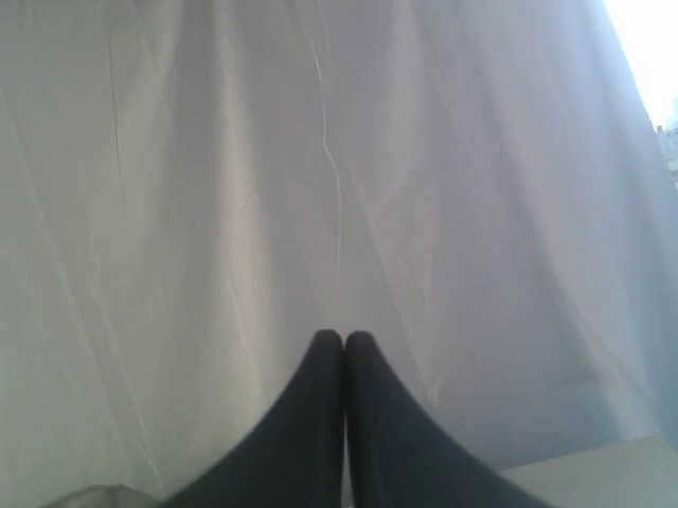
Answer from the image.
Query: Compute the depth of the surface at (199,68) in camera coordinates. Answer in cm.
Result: about 83.3 centimeters
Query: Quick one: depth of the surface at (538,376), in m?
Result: about 0.783 meters
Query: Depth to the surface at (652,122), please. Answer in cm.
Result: about 75.6 centimeters
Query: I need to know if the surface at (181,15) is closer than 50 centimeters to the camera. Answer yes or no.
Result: no
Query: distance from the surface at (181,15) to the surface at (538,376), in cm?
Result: about 78.4 centimeters
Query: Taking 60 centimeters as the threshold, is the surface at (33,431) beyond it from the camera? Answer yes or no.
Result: yes
